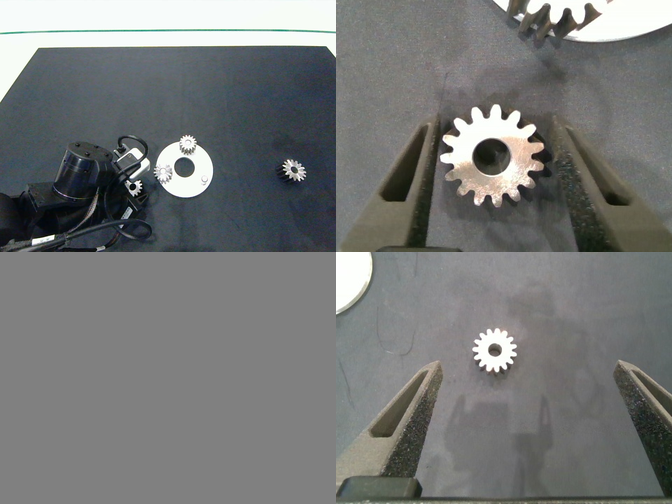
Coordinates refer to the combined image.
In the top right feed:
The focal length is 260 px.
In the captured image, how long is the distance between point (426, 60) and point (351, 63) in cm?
3.7

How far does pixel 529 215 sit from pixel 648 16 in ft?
0.355

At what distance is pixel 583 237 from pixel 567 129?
47 mm

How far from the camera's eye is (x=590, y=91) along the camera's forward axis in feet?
0.440

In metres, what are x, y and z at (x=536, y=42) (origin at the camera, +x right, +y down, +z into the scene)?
(0.015, -0.040, 0.129)

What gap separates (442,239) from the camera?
0.136 metres

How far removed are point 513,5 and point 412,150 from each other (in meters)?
0.066

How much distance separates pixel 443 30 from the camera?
0.125 m

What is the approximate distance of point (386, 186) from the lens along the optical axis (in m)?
0.077

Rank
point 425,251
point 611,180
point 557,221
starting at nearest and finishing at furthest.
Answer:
point 425,251 → point 611,180 → point 557,221

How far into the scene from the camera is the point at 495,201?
108 millimetres

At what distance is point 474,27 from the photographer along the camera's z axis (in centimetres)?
12.6

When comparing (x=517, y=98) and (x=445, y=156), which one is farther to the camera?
(x=517, y=98)

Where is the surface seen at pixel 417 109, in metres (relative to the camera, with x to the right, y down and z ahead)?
(-0.043, -0.008, 0.128)

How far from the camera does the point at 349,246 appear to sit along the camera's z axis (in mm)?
60

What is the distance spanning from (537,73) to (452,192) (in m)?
0.073

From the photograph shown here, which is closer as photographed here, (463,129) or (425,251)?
(425,251)

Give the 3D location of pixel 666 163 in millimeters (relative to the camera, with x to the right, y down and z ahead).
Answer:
(81, 19, 141)

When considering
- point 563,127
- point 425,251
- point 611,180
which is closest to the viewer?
point 425,251

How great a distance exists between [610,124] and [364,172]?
12.6 cm

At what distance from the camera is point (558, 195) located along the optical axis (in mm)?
138

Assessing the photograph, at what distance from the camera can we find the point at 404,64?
0.125 metres

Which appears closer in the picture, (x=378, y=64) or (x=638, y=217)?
(x=638, y=217)
